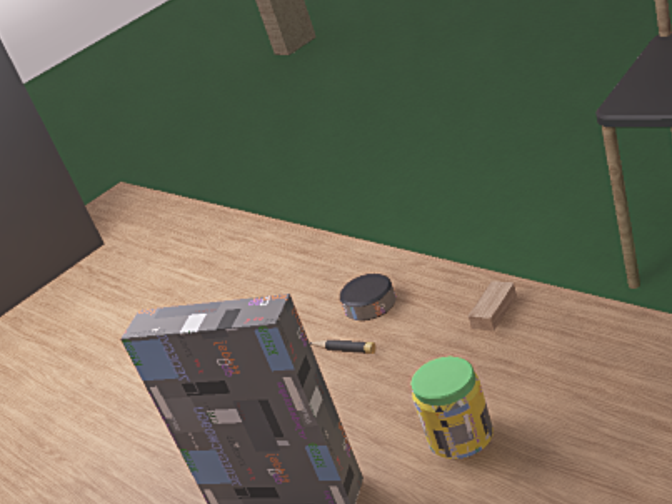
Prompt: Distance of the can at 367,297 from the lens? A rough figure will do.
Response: Around 151 cm.

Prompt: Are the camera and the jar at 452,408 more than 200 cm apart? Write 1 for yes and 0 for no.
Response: 0

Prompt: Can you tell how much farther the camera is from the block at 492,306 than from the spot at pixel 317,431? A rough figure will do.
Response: Around 29 cm.

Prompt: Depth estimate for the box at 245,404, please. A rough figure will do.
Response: Around 113 cm.

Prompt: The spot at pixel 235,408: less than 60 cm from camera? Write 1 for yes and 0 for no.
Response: 0

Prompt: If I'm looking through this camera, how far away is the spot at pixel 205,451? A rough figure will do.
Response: Around 119 cm.

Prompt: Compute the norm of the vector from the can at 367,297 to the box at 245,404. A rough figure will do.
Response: Around 42 cm.

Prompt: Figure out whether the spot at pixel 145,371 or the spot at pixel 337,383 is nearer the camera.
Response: The spot at pixel 145,371.

